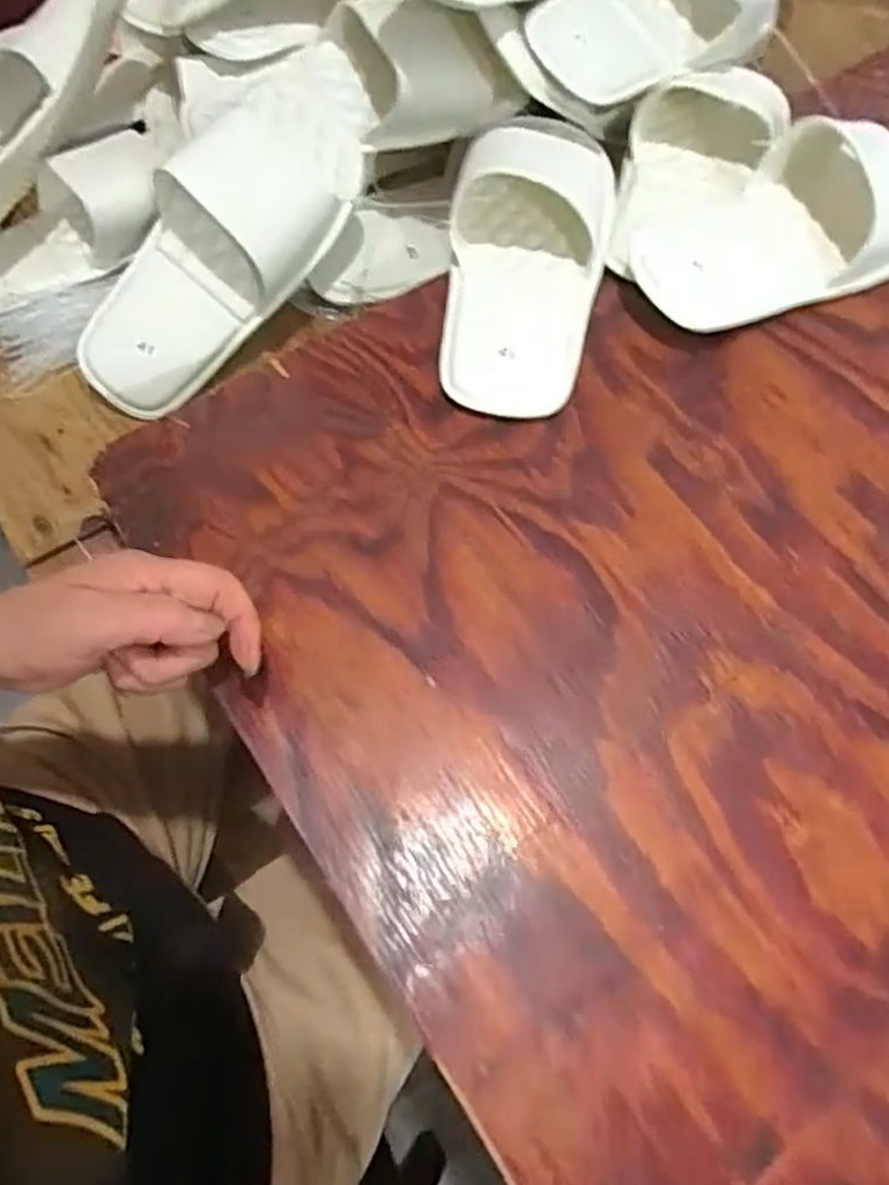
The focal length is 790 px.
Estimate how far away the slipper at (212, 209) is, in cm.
50.7
